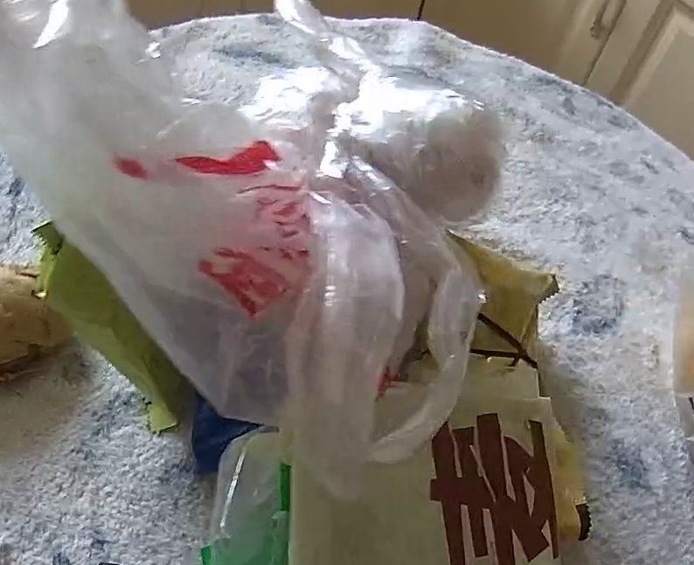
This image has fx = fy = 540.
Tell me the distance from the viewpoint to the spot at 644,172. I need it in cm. approximately 24.8 cm
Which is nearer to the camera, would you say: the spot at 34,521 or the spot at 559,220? the spot at 34,521
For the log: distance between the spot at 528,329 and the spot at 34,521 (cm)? approximately 14.1 cm
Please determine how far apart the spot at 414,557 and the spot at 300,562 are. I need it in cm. approximately 2.4 cm
